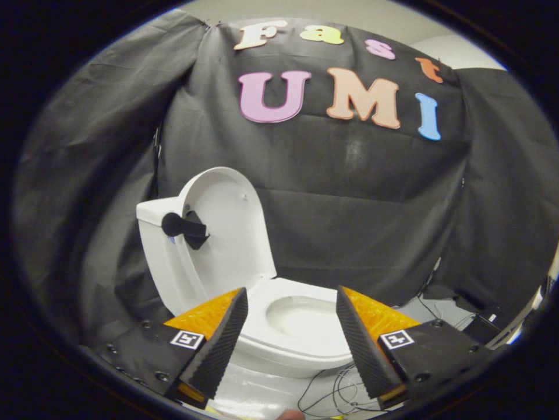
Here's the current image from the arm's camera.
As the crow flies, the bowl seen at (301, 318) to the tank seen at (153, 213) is 0.528 m.
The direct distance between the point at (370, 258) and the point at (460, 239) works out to 0.691 m.
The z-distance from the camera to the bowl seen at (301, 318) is 0.504 m.
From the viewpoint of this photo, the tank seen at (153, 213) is 0.326 m away.
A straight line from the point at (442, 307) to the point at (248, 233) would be 1.269 m long.
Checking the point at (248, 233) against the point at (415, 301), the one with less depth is the point at (248, 233).
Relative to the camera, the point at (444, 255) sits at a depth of 0.812 m.
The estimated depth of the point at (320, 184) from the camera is 0.756 m.
